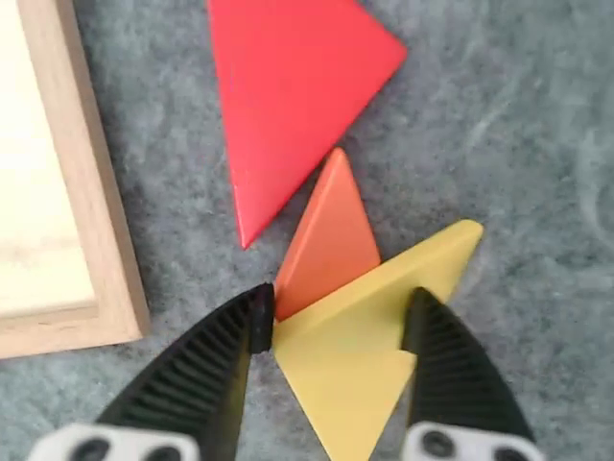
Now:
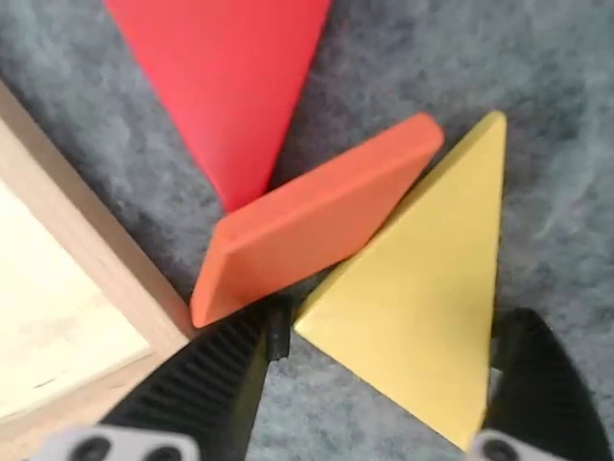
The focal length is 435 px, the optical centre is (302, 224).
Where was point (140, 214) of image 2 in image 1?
[136, 184]
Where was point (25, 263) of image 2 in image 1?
[17, 186]
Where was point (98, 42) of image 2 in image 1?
[170, 47]
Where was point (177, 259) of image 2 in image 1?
[148, 232]
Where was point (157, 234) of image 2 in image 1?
[143, 206]
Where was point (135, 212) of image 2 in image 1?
[133, 181]
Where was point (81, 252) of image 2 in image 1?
[79, 192]
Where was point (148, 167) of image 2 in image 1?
[162, 151]
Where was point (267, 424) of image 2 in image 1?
hidden
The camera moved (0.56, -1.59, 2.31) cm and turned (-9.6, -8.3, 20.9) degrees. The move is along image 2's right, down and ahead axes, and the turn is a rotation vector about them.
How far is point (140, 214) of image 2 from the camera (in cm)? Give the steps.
Same point in image 1: (136, 184)
Lens distortion: small
Corrected for the turn = (136, 184) rotated by (9.6, 8.3, -20.9) degrees = (185, 164)
Shift in y = 164 - 214 = -50 px
Pixels from centre = 164 - 224 = -60 px
Depth = (focal length × move down - pixels from centre × move ahead) / shift = (435 × (-1.59) - (-60) × 2.31) / (-50) = (-691.65 - (-138.6)) / (-50) = -553.05 / (-50) = 11.1 cm
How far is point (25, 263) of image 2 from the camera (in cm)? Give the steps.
Same point in image 1: (17, 186)
Lens distortion: small
Corrected for the turn = (17, 186) rotated by (9.6, 8.3, -20.9) degrees = (89, 206)
Shift in x = 89 - 25 = 64 px
Pixels from centre = 89 - 302 = -213 px
Depth = (focal length × move right - pixels from centre × move ahead) / shift = (435 × 0.56 - (-213) × 2.31) / 64 = (243.6 - (-492.03)) / 64 = 735.63 / 64 = 11.5 cm
